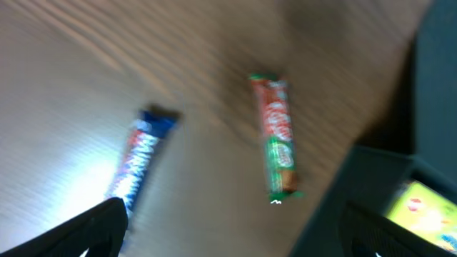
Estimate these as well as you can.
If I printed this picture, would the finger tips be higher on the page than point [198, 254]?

Yes.

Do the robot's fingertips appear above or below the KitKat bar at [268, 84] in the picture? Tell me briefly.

The robot's fingertips appear below the KitKat bar at [268, 84] in the picture.

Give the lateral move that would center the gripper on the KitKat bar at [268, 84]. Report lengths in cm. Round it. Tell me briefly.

Probably 4 cm right.

